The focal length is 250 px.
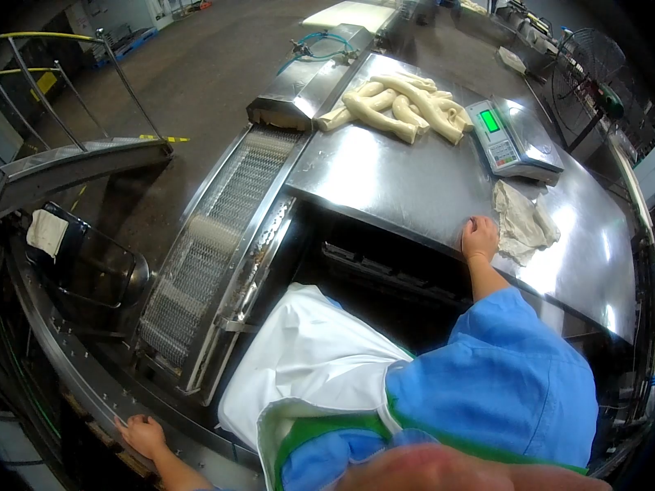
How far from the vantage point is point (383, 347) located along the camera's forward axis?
498mm

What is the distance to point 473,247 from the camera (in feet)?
1.603

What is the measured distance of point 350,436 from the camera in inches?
8.01

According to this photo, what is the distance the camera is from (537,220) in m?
0.545

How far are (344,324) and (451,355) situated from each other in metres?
0.335

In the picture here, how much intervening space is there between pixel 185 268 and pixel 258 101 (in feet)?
1.545

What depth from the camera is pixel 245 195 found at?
22.93 inches

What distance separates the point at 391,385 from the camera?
0.872ft

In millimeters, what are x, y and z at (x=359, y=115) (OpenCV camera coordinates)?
(88, -350, 610)

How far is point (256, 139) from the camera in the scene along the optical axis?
645mm

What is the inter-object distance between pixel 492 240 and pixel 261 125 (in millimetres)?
684

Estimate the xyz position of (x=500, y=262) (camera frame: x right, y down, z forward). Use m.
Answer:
(0.433, 0.041, 0.520)

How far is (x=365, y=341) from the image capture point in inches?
19.94

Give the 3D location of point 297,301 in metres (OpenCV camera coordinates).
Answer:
(-0.074, 0.140, 0.621)

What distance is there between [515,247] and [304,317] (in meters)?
0.579

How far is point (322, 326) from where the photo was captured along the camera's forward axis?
0.550 meters
